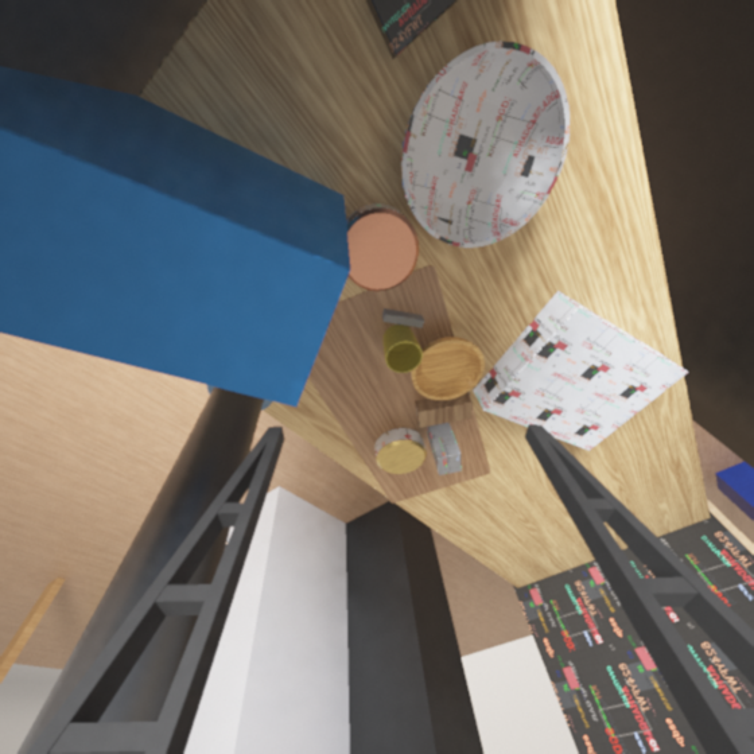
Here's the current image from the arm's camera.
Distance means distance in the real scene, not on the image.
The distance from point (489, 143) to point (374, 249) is 0.147 metres.
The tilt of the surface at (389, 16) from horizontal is 1°.
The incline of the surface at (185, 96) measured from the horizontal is 0°.
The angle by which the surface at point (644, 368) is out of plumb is 90°.
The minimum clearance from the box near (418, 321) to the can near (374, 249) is 0.034 metres.
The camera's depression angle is 53°.
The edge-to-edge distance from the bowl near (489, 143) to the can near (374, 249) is 0.008 metres.
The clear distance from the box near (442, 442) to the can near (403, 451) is 0.009 metres.
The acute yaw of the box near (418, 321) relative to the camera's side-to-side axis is 13°.
